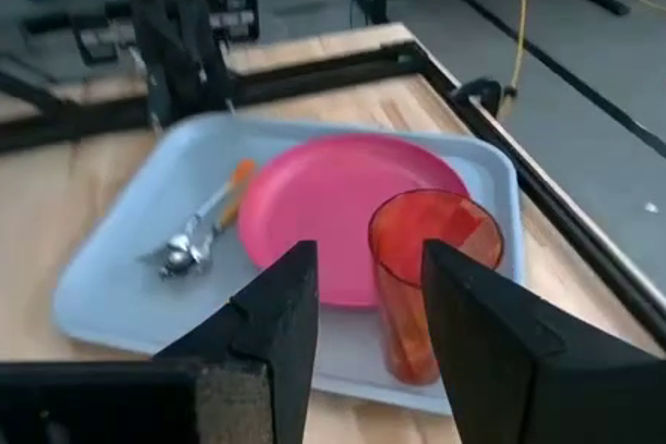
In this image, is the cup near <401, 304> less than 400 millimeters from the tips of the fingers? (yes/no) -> Yes.
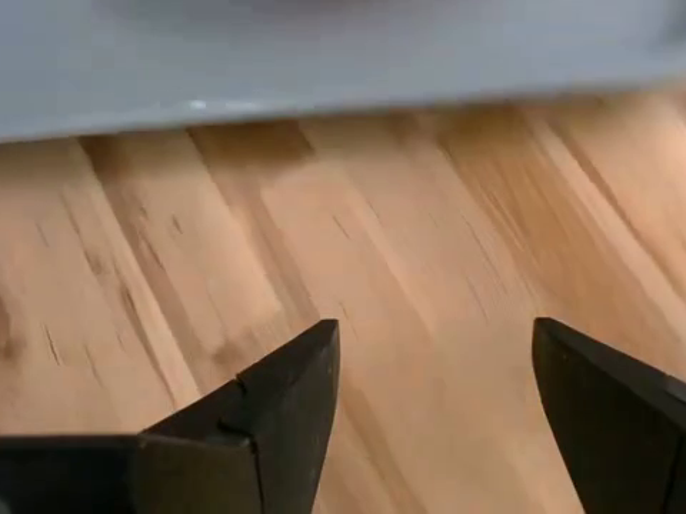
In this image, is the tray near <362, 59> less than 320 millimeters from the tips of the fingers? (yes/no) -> Yes.
